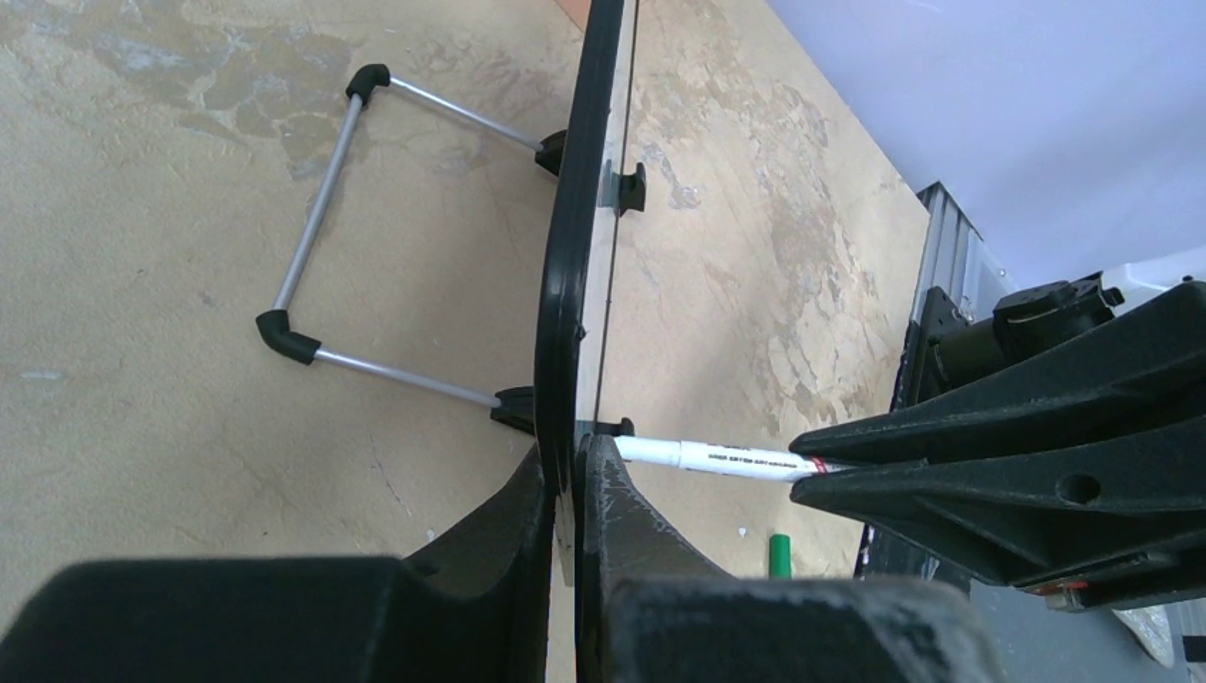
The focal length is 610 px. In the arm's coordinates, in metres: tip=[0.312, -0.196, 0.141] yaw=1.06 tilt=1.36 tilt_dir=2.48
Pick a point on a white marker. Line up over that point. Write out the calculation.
White marker: pixel (734, 461)
Spot straight below the gripper: (410, 535)
Error right in the image ≈ 0.074 m
Error up in the image ≈ 0.015 m
Image right, in the arm's axes = (cos(yaw), sin(yaw)) = (cos(1.06), sin(1.06)) = (0.489, 0.872)
Image up, in the arm's axes = (-sin(yaw), cos(yaw)) = (-0.872, 0.489)
Move = error right × image right + error up × image up = 0.074 × (0.489, 0.872) + 0.015 × (-0.872, 0.489) = (0.023, 0.072) m
New position = tip + move = (0.312, -0.196) + (0.023, 0.072) = (0.335, -0.124) m
Distance to move = √(0.023² + 0.072²) = 0.076 m
Lined up already (within 0.02 m)? 0.076 ≥ 0.02, so no
